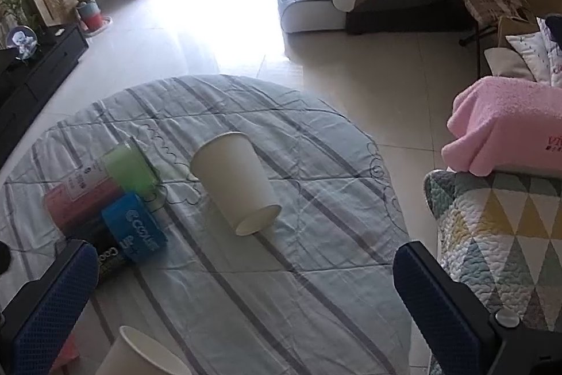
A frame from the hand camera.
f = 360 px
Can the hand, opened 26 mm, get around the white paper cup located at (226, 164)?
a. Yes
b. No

b

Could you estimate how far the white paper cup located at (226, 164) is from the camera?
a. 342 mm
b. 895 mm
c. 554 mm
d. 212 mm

a

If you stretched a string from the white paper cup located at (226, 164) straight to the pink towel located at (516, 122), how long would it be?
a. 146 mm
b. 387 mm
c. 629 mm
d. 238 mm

c

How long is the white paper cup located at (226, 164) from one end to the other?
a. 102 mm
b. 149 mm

a

